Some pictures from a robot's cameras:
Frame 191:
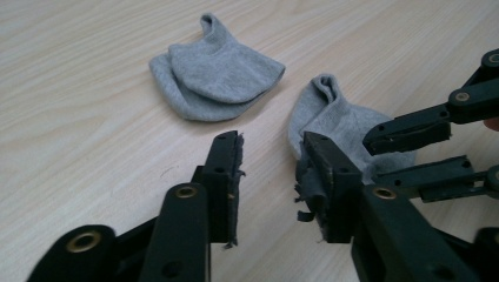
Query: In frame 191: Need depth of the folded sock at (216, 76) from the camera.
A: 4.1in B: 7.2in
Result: B: 7.2in
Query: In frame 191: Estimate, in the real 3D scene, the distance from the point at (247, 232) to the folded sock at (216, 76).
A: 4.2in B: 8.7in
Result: A: 4.2in
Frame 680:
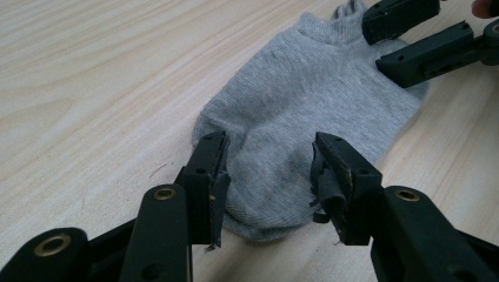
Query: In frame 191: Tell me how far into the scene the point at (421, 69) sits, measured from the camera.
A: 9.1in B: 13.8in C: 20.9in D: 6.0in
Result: A: 9.1in
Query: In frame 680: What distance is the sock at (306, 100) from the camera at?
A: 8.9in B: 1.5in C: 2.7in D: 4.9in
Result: D: 4.9in
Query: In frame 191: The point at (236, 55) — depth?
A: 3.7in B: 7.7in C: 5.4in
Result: B: 7.7in
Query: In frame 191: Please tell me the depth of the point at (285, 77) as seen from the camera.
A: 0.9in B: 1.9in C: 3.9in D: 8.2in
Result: D: 8.2in
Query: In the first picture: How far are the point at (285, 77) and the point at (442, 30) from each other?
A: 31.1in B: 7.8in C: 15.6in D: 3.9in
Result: B: 7.8in
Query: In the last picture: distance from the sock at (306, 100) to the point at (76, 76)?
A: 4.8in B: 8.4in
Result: A: 4.8in
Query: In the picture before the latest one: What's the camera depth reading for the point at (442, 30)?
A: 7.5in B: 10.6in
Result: B: 10.6in
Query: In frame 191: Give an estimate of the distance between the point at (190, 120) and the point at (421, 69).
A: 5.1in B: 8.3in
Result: B: 8.3in
